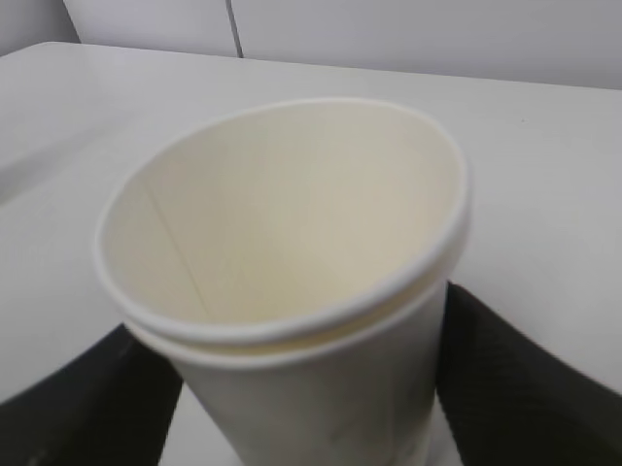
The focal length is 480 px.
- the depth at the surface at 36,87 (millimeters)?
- approximately 498 millimeters
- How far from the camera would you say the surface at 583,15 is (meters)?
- approximately 0.282 meters
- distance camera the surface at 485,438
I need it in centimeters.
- approximately 9.1 centimeters
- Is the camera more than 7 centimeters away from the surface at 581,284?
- yes
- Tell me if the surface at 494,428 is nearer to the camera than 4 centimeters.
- no
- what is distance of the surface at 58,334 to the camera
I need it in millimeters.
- approximately 193 millimeters
